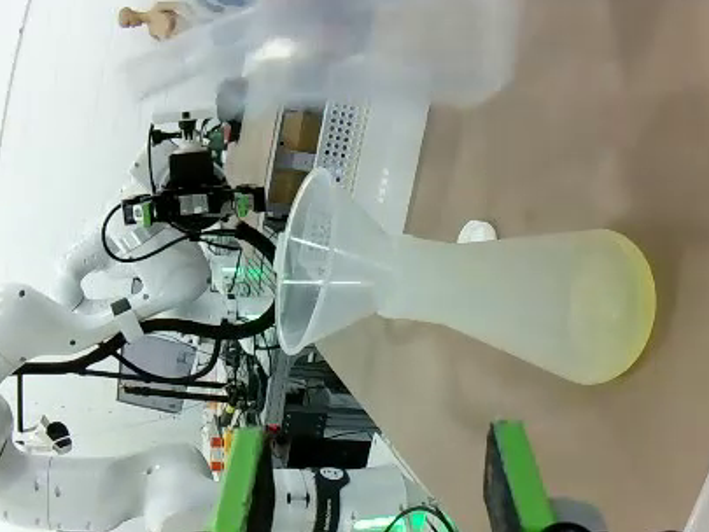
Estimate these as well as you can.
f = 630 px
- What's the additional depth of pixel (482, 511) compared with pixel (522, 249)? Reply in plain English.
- Pixel (482, 511) is farther by 6.2 inches.
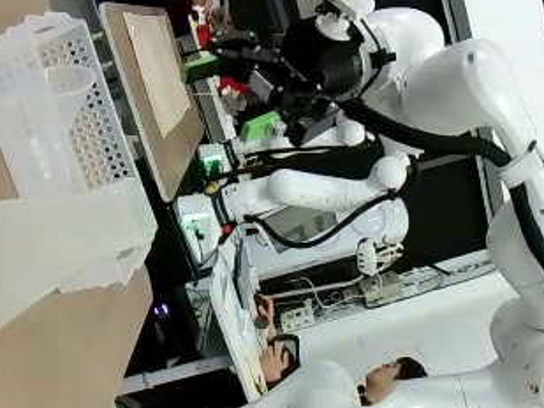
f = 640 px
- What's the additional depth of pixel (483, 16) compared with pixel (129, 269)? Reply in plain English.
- Pixel (483, 16) is farther by 141.2 inches.
